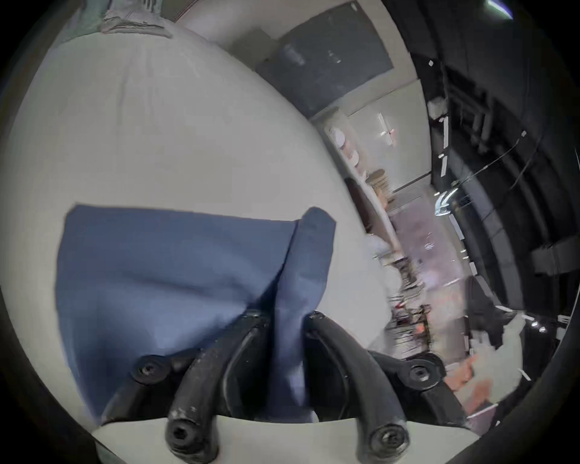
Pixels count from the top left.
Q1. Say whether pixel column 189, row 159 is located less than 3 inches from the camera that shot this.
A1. nope

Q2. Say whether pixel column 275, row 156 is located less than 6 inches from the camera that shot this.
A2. nope

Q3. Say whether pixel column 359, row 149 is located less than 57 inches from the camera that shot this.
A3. nope

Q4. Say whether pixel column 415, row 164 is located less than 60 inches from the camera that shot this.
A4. nope

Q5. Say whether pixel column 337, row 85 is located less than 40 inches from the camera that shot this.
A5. nope

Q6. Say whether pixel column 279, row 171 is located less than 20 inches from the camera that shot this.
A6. yep

